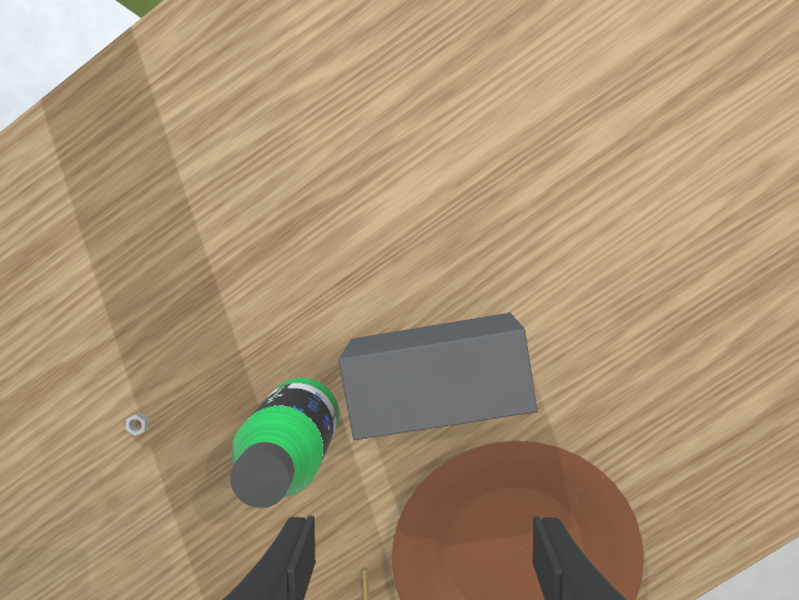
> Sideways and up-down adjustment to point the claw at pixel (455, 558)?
right: 2.3 centimetres / down: 14.1 centimetres
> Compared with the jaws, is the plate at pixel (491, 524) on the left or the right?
right
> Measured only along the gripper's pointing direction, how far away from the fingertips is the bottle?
about 16.5 centimetres
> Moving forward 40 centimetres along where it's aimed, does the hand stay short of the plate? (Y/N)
N
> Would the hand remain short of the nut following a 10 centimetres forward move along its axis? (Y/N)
Y
